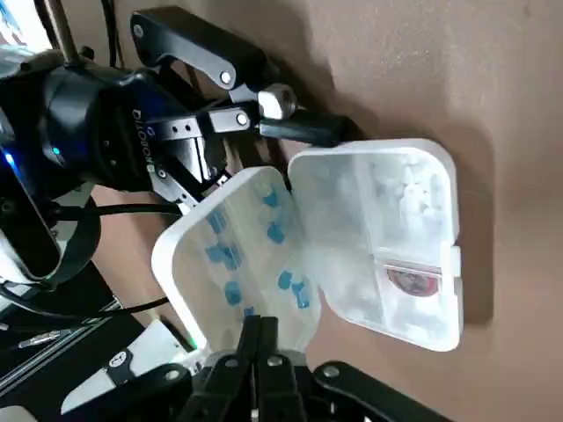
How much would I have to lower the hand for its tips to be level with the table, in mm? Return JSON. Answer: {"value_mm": 75}
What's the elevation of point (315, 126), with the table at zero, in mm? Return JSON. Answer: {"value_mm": 18}
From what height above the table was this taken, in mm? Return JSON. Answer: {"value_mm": 129}
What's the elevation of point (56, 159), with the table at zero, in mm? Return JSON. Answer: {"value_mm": 93}
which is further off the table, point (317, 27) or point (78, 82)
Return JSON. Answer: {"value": "point (78, 82)"}
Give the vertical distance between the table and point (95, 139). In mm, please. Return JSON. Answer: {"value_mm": 76}
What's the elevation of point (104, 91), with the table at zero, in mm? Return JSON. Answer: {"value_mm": 61}
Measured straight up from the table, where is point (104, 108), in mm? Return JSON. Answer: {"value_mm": 65}
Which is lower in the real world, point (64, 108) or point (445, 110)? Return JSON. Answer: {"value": "point (445, 110)"}
